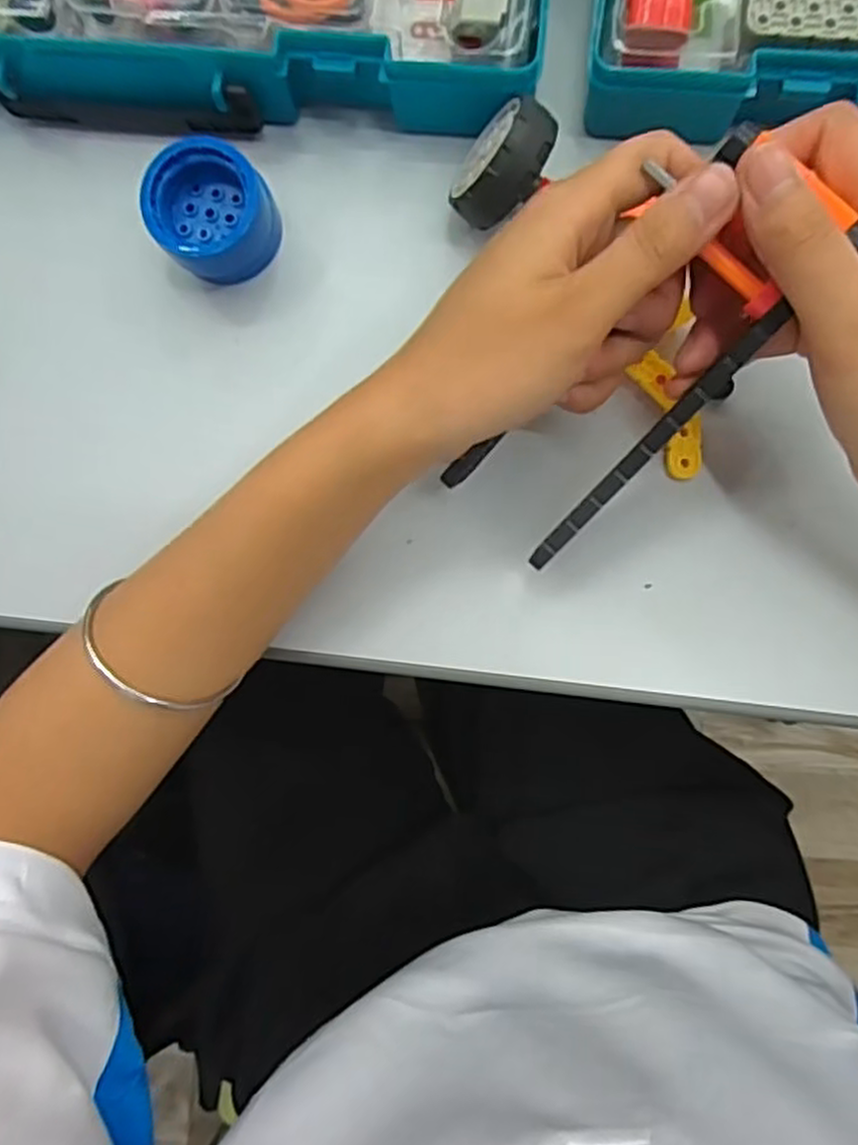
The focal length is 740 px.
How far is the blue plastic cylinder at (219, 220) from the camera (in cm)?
31.4
